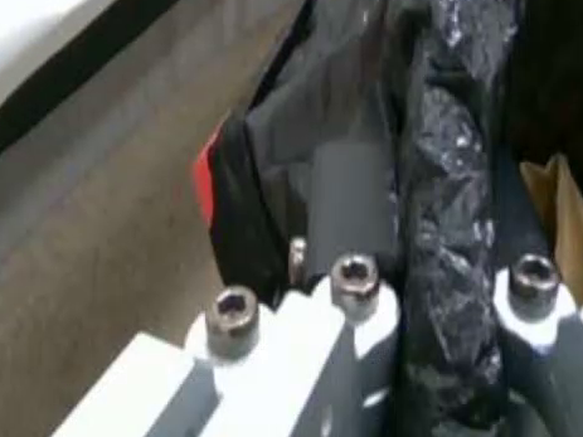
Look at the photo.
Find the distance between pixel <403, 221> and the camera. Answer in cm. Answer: 9.8
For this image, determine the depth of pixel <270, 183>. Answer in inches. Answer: 5.8
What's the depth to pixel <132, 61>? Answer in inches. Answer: 22.8
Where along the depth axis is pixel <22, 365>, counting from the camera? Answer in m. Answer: 0.530
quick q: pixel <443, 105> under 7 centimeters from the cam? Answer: No
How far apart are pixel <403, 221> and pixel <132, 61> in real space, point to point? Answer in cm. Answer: 52.1
